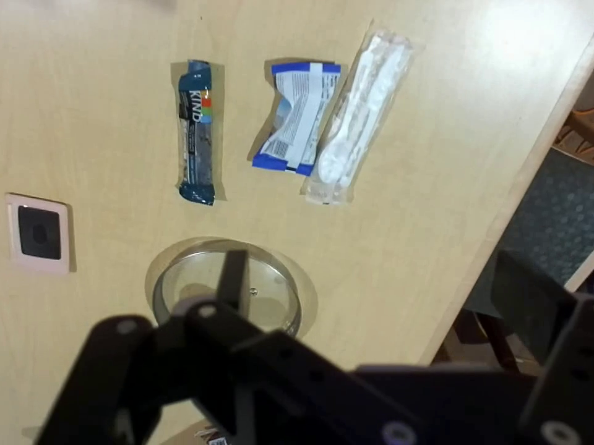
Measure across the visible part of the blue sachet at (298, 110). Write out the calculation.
Real size ≈ 12.7 cm
Edges: (286, 171), (308, 61)
Size in pixels = √((308 - 286)² + (171 - 61)²) = 112 px
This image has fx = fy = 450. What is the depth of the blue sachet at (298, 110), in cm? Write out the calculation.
Distance from the camera = focal length · real size / size in pixels = 450 · 12.7 / 112 = 51.0 cm
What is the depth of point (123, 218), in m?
0.593
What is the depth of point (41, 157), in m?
0.555
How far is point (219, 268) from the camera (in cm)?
62.6
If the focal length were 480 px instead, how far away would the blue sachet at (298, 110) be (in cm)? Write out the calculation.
Distance from the camera = focal length · real size / size in pixels = 480 · 12.7 / 112 = 54.4 cm
